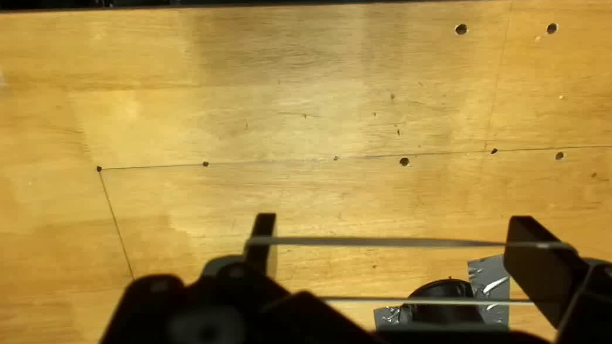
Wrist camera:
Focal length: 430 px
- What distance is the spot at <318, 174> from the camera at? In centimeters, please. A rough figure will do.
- Relative to the camera, the spot at <318, 174> sits at a depth of 43 centimeters.
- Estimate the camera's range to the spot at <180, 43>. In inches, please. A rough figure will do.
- The range from the camera to the spot at <180, 43> is 14 inches.
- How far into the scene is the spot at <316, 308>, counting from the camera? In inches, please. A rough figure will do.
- The z-distance from the camera to the spot at <316, 308> is 4 inches.
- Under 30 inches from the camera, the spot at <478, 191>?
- Yep.
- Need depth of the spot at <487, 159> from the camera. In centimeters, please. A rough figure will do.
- The distance between the lens and the spot at <487, 159> is 43 centimeters.
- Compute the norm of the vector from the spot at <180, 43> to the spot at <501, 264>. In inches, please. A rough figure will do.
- The real-world distance between the spot at <180, 43> and the spot at <501, 264> is approximately 17 inches.
